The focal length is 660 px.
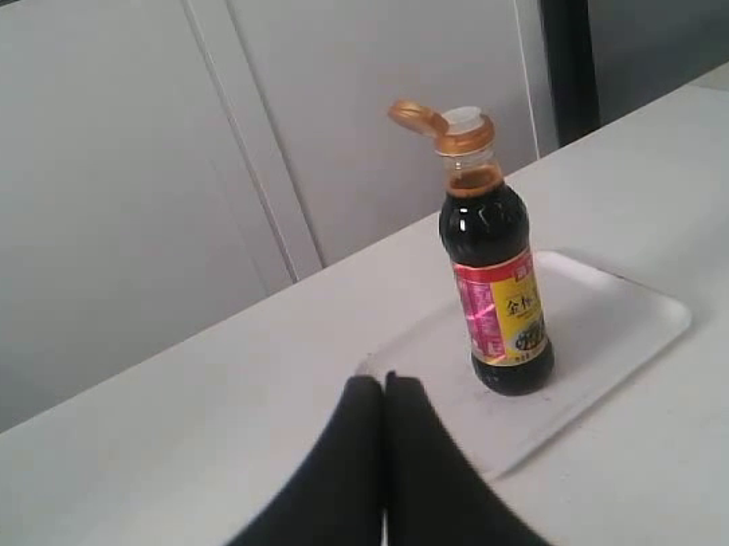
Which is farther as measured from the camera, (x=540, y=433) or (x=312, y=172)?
(x=312, y=172)

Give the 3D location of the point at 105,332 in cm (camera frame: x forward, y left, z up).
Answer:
(117.0, 45.1, -10.2)

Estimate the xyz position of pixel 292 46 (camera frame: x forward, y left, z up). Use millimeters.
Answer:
(1120, 124, 388)

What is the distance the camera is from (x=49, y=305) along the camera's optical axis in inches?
43.70

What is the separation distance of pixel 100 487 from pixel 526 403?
1.223ft

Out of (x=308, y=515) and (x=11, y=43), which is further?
(x=11, y=43)

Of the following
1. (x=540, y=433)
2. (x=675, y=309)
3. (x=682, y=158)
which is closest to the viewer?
(x=540, y=433)

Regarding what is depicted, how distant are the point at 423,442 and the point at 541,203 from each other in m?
0.746

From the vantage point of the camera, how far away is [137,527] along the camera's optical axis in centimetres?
53.6

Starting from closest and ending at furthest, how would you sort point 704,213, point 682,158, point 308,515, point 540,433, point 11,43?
1. point 308,515
2. point 540,433
3. point 704,213
4. point 682,158
5. point 11,43

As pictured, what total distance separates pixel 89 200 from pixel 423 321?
670mm

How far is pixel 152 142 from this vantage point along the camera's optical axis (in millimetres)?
1080

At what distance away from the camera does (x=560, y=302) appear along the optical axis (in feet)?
2.044

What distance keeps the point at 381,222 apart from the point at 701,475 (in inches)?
37.30

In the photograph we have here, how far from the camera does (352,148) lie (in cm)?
124.1

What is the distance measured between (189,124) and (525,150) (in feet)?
2.324

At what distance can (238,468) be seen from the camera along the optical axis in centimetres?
56.0

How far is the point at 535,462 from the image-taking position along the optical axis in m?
0.478

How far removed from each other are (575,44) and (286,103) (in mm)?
604

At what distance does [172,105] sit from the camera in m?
1.070

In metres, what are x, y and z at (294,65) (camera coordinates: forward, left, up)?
(1.136, 0.121, 0.360)

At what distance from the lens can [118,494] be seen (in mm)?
575
